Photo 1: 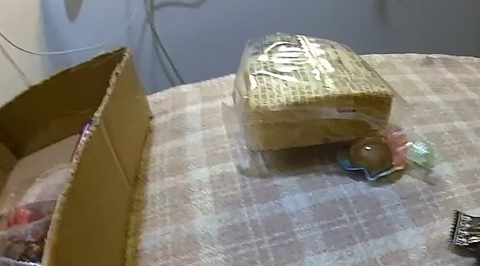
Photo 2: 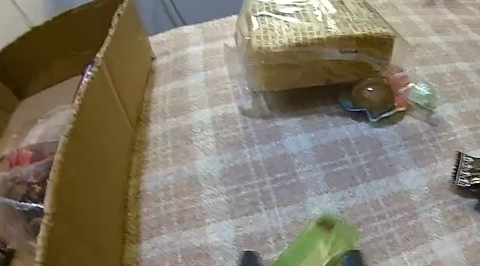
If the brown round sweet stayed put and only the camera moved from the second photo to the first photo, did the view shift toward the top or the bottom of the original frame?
The top.
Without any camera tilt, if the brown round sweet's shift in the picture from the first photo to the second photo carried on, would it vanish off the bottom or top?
Top.
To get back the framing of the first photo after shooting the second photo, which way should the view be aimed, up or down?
Up.
